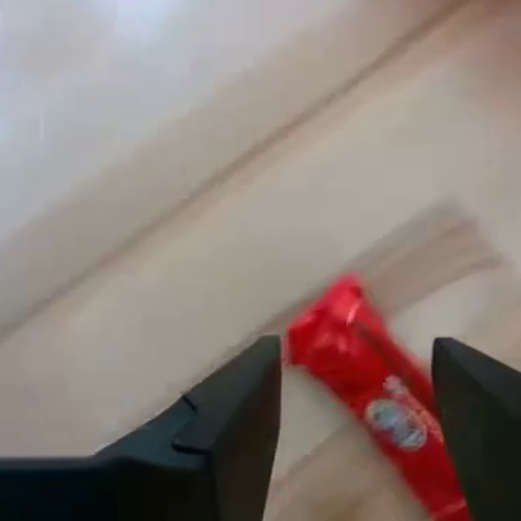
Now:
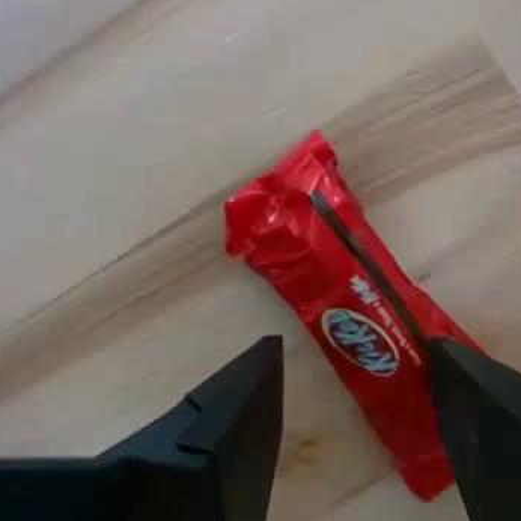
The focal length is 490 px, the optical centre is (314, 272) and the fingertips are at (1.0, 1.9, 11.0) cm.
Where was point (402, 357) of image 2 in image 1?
[430, 433]
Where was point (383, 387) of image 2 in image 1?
[415, 456]
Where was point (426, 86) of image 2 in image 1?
[417, 232]
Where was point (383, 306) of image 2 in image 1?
[412, 396]
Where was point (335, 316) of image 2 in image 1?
[376, 407]
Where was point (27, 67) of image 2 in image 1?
[137, 225]
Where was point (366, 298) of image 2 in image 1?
[399, 391]
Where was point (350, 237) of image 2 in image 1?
[380, 348]
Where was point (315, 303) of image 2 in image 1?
[361, 398]
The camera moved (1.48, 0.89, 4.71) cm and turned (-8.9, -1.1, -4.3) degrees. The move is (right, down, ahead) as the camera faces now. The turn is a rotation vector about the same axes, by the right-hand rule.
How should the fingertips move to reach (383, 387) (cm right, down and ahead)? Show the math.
Same point in image 1: (415, 456)
Lens distortion: small
Corrected for the turn = (415, 456) rotated by (8.9, 1.1, 4.3) degrees = (409, 381)
Disparity in x = 409 - 383 = 26 px
Pixels from centre = 409 - 314 = 95 px
Depth = (focal length * move right - pixels from centre * move ahead) / disparity = (490 * 1.48 - 95 * 4.71) / 26 = (725.2 - 447.45) / 26 = 277.75 / 26 = 10.7 cm
Right of the camera = (x - centre x) * depth / focal length = (383 - 314) * 10.7 / 490 = 1.5 cm
Down from the camera = (y - centre y) * depth / focal length = (387 - 272) * 10.7 / 490 = 2.5 cm
Offset = (right, down, depth) - fingertips = (1.5, 2.5, 10.7) - (1.0, 1.9, 11.0) = (0.5, 0.6, -0.3) cm
If I closed now, would that point be between the fingertips? yes
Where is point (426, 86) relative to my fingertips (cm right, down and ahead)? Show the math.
Same point in image 1: (417, 232)
Lens distortion: small
Corrected for the turn = (417, 232) rotated by (8.9, 1.1, 4.3) degrees = (435, 162)
Disparity in y = 162 - 86 = 76 px
Pixels from centre = 162 - 272 = -110 px
Depth = (focal length * move down - pixels from centre * move ahead) / disparity = (490 * 0.89 - (-110) * 4.71) / 76 = (436.1 - (-518.1)) / 76 = 954.2 / 76 = 12.6 cm
Right of the camera = (x - centre x) * depth / focal length = (426 - 314) * 12.6 / 490 = 2.9 cm
Down from the camera = (y - centre y) * depth / focal length = (86 - 272) * 12.6 / 490 = -4.8 cm
Offset = (right, down, depth) - fingertips = (2.9, -4.8, 12.6) - (1.0, 1.9, 11.0) = (1.9, -6.7, 1.6) cm
If I closed now, would that point be between the fingertips? no
